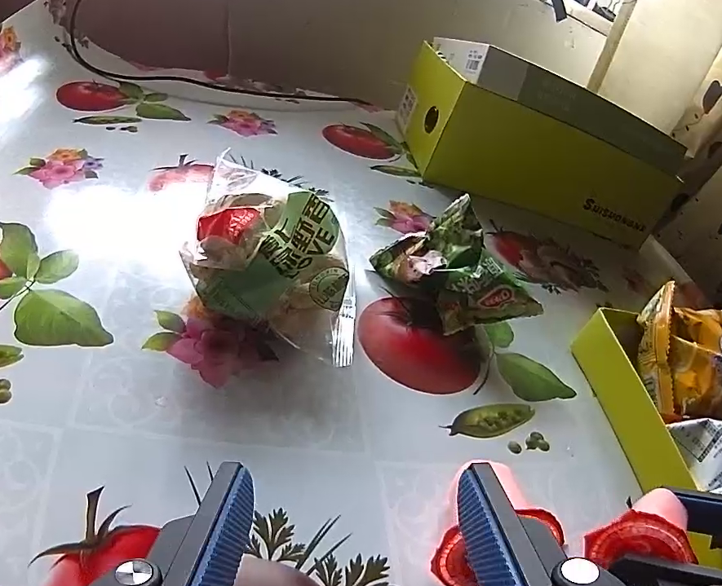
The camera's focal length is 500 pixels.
Q: What's the z-distance of the point at (516, 527) from the camera in centimeters? Just the number.
A: 8.7
Q: distance from camera to the point at (560, 288) in centimeters? Just the number.
A: 36.0
Q: Say the depth of the point at (570, 146). I need it in centimeters. Just the number.
A: 40.9
Q: Which of the point at (695, 366) or the point at (145, 413) is the shorter distance from the camera?
A: point at (145, 413)
Q: As seen in the photo, which lies farther from the camera: the point at (43, 429) or the point at (668, 267)?
A: point at (668, 267)
